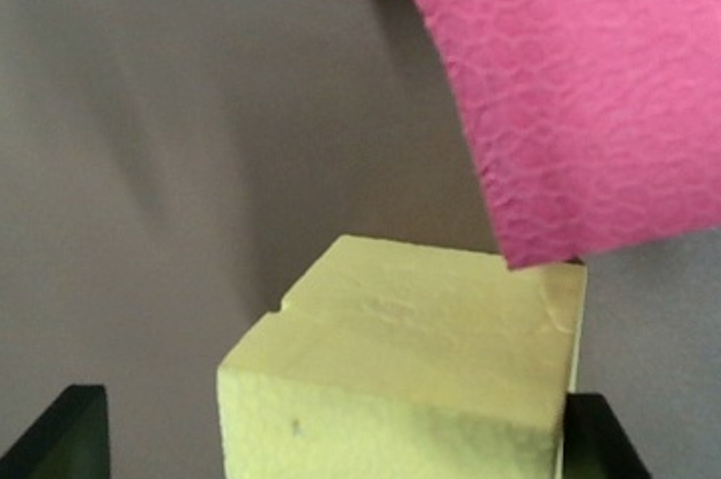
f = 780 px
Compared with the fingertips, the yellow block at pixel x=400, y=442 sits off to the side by 13 mm to the right.
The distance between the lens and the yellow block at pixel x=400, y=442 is 128 mm.
